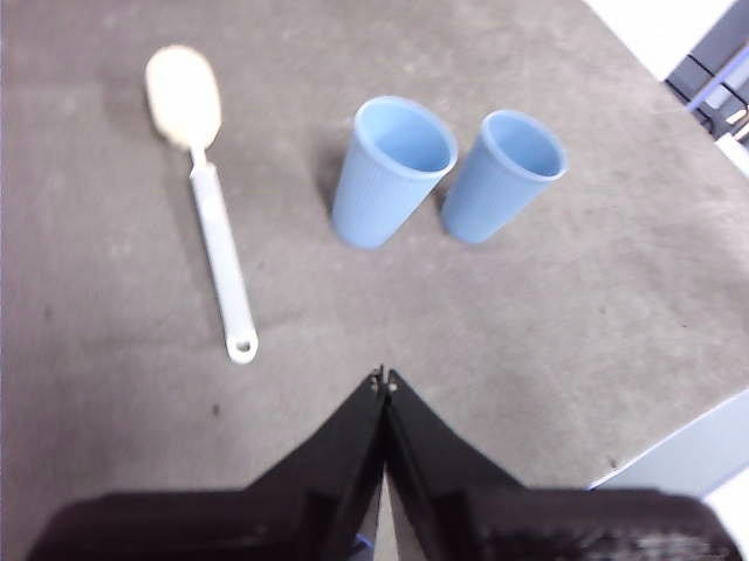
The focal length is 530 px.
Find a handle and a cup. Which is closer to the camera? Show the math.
Handle: pixel (240, 332), depth ≈ 37.3 cm
Cup: pixel (402, 152), depth ≈ 46.1 cm
Compare the depths: 37.3 < 46.1
Answer: handle
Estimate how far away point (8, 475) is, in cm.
28.7
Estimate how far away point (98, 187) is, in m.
0.41
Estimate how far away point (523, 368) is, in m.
0.47
